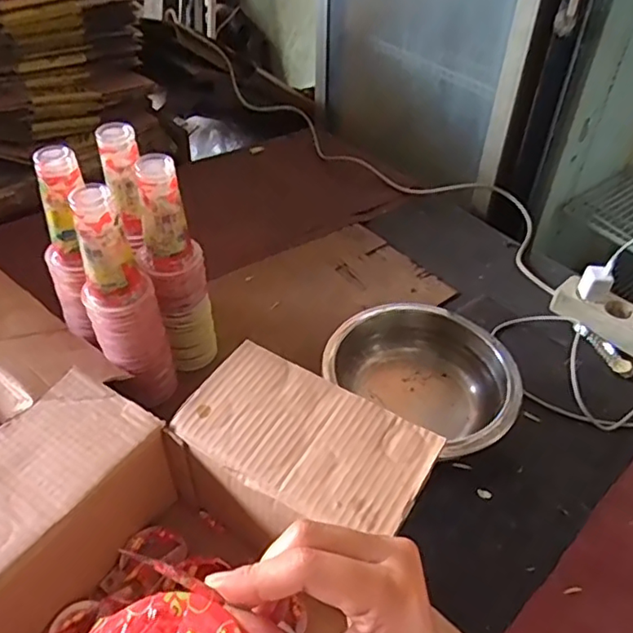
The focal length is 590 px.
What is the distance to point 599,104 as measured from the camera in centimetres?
100.8

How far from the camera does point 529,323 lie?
2.743 feet

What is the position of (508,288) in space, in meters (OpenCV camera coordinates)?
(0.300, -0.044, 0.914)

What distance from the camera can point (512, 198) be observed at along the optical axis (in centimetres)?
105.6

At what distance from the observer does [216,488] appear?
1.804ft

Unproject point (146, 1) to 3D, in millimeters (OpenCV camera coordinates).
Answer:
(-566, -1049, 1949)

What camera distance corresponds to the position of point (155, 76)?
1.182 meters

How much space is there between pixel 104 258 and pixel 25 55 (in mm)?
614

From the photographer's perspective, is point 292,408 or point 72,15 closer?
point 292,408

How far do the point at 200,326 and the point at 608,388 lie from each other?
548mm

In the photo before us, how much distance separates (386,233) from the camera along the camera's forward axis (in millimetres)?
1007

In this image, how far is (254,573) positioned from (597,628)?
481 millimetres

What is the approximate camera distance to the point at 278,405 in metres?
0.552

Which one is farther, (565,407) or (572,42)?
(572,42)

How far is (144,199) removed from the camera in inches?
23.80

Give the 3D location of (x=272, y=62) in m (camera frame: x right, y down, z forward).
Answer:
(-0.152, -0.883, 2.035)

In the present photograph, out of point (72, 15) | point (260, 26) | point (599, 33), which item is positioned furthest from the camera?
point (260, 26)

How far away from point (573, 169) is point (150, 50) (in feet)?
2.771

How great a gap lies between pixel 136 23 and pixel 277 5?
3.220ft

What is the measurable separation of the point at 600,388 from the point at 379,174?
1.825 ft

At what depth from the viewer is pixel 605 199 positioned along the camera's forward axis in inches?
45.99

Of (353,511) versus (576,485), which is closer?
(353,511)

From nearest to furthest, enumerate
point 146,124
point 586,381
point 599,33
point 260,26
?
point 586,381 < point 599,33 < point 146,124 < point 260,26
